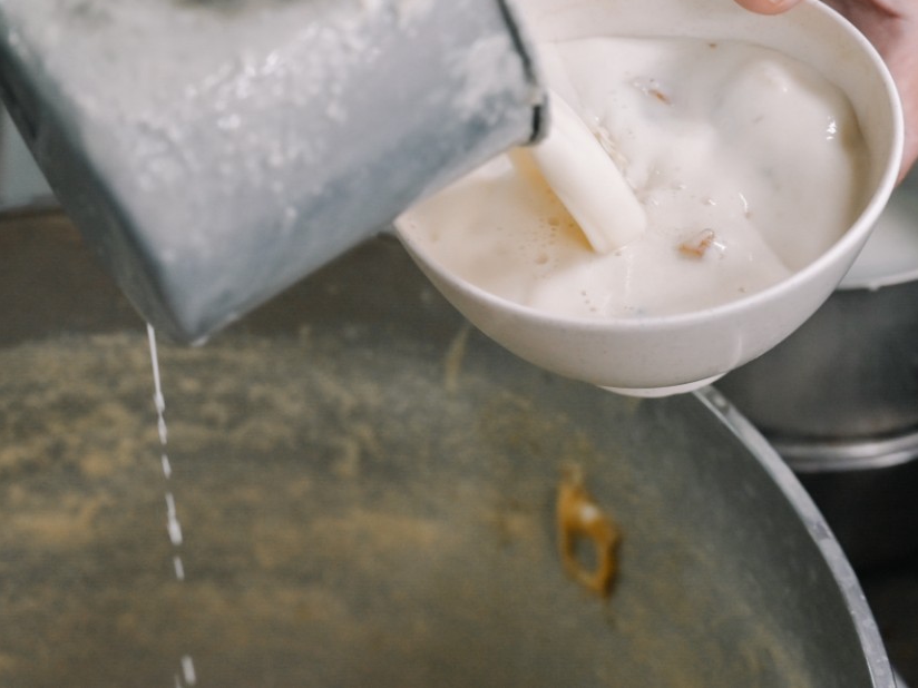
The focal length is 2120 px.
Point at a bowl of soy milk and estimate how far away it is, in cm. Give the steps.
Pixel: (670, 183)
Endpoints: (472, 322), (862, 38)
Span in the image = √((862 - 472)² + (322 - 38)²) = 482 px
True span ≈ 15.1 cm
Depth = focal length · true span / span in the image = 2120 · 15.1 / 482 = 66.4 cm
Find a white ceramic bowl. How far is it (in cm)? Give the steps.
Pixel: (750, 314)
Endpoints: (621, 386), (745, 11)
Span in the image = √((745 - 621)² + (386 - 11)²) = 395 px
True span ≈ 11.9 cm
Depth = focal length · true span / span in the image = 2120 · 11.9 / 395 = 63.9 cm
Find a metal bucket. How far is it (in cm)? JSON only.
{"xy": [254, 51], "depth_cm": 55.2}
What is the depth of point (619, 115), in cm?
68.7
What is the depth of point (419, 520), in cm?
80.8
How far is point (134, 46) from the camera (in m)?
0.55
